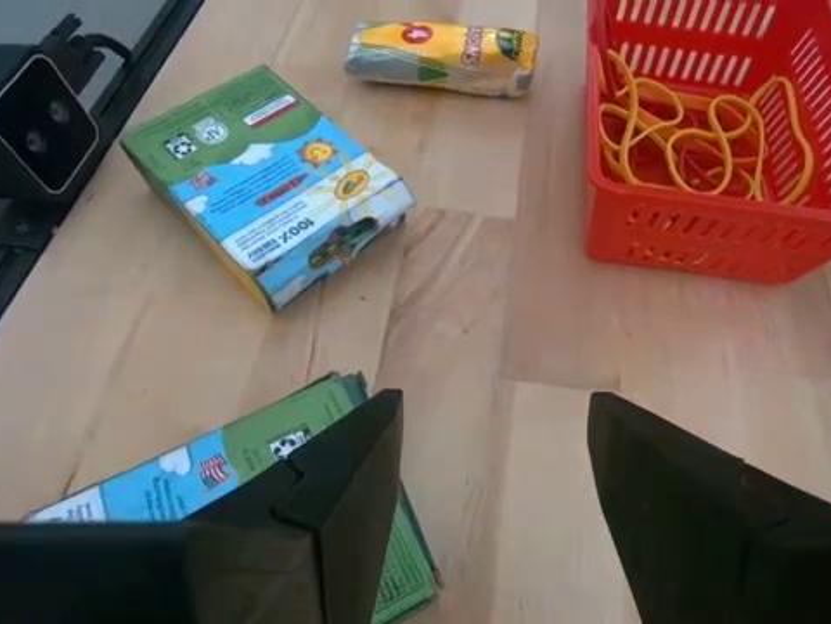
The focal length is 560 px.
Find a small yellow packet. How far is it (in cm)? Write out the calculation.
Location: (471, 59)
Edges: (348, 50), (534, 65)
Apparent size = sqrt((534 - 348)^2 + (65 - 50)^2) = 187 px
Actual size: about 9.3 cm
Depth = focal length * actual size / apparent size = 560 * 9.3 / 187 = 27.9 cm
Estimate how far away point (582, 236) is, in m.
0.251
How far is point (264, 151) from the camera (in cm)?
23.2
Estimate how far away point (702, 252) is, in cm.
22.1
